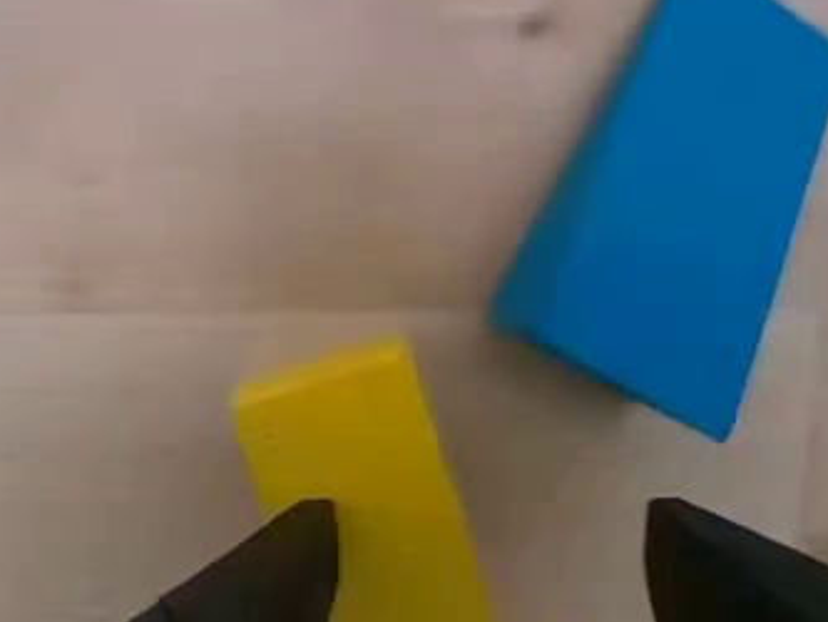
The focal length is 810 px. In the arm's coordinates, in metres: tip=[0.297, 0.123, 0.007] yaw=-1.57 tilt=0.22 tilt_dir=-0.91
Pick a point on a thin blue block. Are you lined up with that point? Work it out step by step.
Thin blue block: pixel (642, 277)
Where the gripper would land: (479, 542)
Gap right in the image: about 0.020 m
Gap up in the image: about 0.036 m
Image right, in the arm's axes = (cos(yaw), sin(yaw)) = (cos(-1.57), sin(-1.57)) = (0.001, -1.000)
Image up, in the arm's axes = (-sin(yaw), cos(yaw)) = (1.000, 0.001)
Move = gap right * image right + gap up * image up = 0.020 * (0.001, -1.000) + 0.036 * (1.000, 0.001) = (0.036, -0.020) m
New position = tip + move = (0.297, 0.123) + (0.036, -0.020) = (0.333, 0.103) m
Length of the move = sqrt(0.036^2 + (-0.020)^2) = 0.041 m
Lined up (within 0.02 m)? 0.041 >= 0.02, so no
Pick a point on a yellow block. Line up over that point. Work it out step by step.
Yellow block: pixel (334, 421)
Where the gripper would land: (479, 542)
Gap right in the image: about -0.019 m
Gap up in the image: about 0.017 m
Image right, in the arm's axes = (cos(yaw), sin(yaw)) = (cos(-1.57), sin(-1.57)) = (0.001, -1.000)
Image up, in the arm's axes = (-sin(yaw), cos(yaw)) = (1.000, 0.001)
Move = gap right * image right + gap up * image up = -0.019 * (0.001, -1.000) + 0.017 * (1.000, 0.001) = (0.017, 0.019) m
New position = tip + move = (0.297, 0.123) + (0.017, 0.019) = (0.314, 0.142) m
Length of the move = sqrt(0.017^2 + 0.019^2) = 0.025 m
Lined up already (within 0.02 m)? 0.025 >= 0.02, so no
